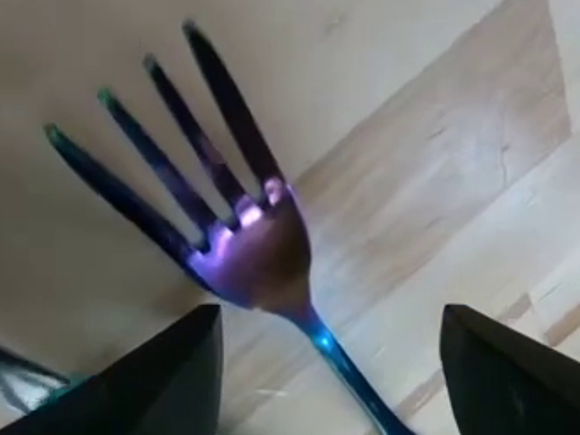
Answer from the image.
What side-to-side motion aligns the claw with the fork located at (249, 259) (cm)? Just the number. Positive means right.
-1.7
In the camera on the hand, the fork located at (249, 259) is how much up or down from the gripper center line (cm)? Just the number. Use signs: + is down.
-1.3
